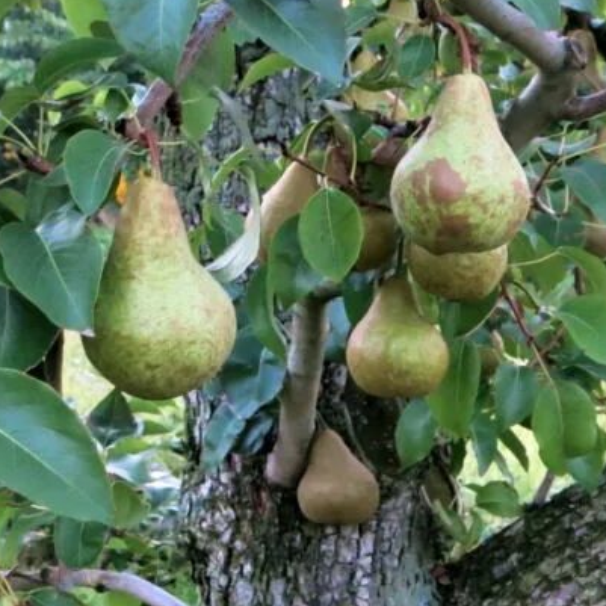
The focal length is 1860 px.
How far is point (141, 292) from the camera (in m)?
0.828
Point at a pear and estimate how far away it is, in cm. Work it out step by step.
Position in the image: (157, 304)
Edges: (145, 177), (166, 398)
Apparent span = sqrt((166 - 145)^2 + (398 - 177)^2) = 222 px
Real span: about 9.9 cm
Depth = focal length * real span / apparent span = 1860 * 9.9 / 222 = 82.9 cm
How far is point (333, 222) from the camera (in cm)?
94.4
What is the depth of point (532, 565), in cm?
131.6
